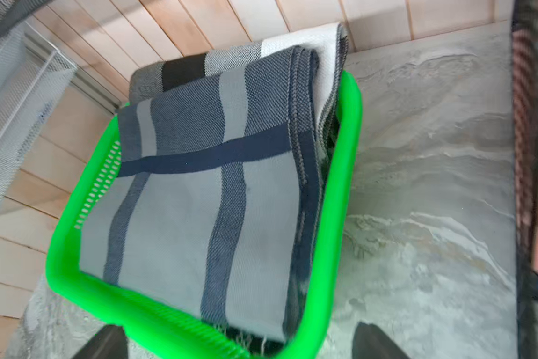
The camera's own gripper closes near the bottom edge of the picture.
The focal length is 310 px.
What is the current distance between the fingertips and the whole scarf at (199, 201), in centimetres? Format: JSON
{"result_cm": 21.5}
